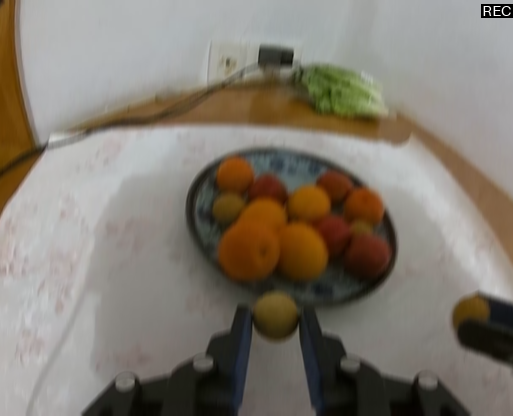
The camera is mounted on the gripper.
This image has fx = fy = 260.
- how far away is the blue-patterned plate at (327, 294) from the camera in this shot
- 15.6 centimeters
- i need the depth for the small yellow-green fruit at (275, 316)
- 11.0 centimeters
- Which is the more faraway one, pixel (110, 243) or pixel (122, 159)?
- Pixel (122, 159)
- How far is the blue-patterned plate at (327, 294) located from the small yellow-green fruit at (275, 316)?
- 6.0 centimeters
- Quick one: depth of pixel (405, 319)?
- 15.9 centimeters
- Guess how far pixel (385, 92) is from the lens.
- 60.1 centimeters
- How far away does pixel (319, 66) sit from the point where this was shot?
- 46.0 centimeters
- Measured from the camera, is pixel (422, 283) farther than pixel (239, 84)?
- No
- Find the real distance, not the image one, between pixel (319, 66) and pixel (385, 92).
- 26.8 centimeters
